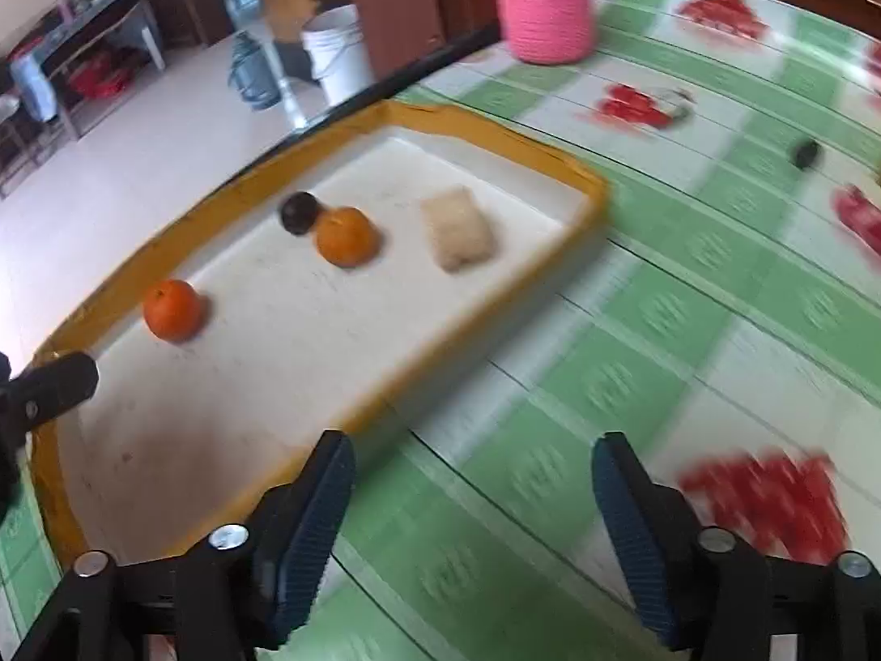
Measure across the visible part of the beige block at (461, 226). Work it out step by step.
Physical size ≈ 3.1 cm
Edges: (428, 239), (488, 216)
Size in the image = √((488 − 428)² + (239 − 216)²) = 64 px
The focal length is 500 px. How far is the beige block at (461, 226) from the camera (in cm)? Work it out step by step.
Distance from the camera = focal length × physical size ÷ size in the image = 500 × 3.1 ÷ 64 = 24.2 cm
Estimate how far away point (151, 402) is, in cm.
22.5
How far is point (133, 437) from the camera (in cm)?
21.3
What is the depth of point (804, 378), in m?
0.187
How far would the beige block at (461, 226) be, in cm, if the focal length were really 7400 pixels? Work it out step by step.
Distance from the camera = focal length × physical size ÷ size in the image = 7400 × 3.1 ÷ 64 = 358.4 cm
